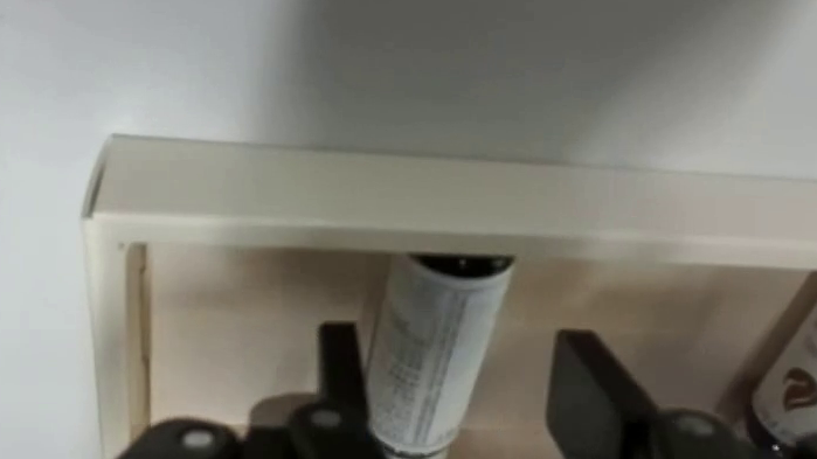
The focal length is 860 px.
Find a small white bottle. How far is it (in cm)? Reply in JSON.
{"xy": [443, 296], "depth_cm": 16.4}
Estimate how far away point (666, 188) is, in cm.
17.1
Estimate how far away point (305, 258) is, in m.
0.187
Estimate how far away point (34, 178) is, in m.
0.173
